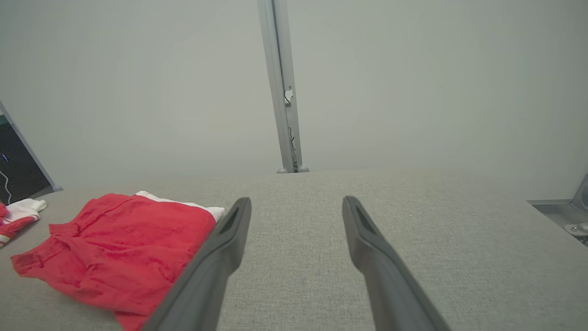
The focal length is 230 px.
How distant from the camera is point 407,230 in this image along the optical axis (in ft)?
0.933

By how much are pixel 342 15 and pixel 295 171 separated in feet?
1.535

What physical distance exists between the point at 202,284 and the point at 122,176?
3.362 ft

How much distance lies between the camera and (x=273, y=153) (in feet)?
2.509

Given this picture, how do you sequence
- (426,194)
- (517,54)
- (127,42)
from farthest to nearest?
1. (127,42)
2. (517,54)
3. (426,194)

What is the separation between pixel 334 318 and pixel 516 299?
16.8 centimetres

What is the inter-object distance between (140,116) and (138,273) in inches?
27.63

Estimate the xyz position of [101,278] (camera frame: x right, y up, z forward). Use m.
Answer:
(-0.177, -0.088, 0.202)

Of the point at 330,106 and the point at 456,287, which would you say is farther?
the point at 330,106

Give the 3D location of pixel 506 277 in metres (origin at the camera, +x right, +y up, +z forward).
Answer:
(0.213, -0.095, 0.217)

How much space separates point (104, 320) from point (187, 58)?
2.167ft

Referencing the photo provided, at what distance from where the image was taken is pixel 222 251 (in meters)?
0.075

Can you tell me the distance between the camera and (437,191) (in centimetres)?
36.0

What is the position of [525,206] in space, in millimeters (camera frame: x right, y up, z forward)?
(331, -34, 311)

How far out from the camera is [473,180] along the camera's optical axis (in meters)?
0.389

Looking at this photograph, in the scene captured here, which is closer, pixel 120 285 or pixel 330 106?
pixel 120 285

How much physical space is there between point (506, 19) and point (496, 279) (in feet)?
2.201

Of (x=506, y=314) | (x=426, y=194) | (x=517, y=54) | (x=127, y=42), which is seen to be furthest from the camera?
(x=127, y=42)

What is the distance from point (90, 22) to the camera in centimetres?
61.1

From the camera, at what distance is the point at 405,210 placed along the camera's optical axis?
31.9cm

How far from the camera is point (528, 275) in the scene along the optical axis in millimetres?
216

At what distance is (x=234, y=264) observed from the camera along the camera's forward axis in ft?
0.265
